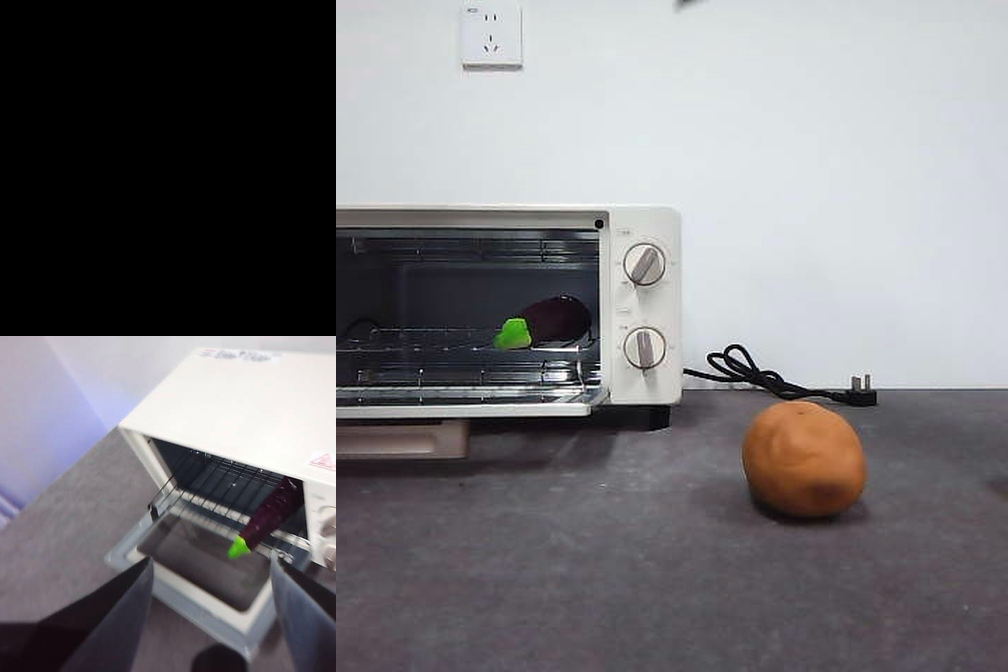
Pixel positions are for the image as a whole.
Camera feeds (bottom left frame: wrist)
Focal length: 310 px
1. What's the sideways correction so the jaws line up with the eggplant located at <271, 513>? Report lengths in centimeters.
7.5 centimeters to the right
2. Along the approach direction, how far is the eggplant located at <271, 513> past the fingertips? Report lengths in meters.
0.260 meters
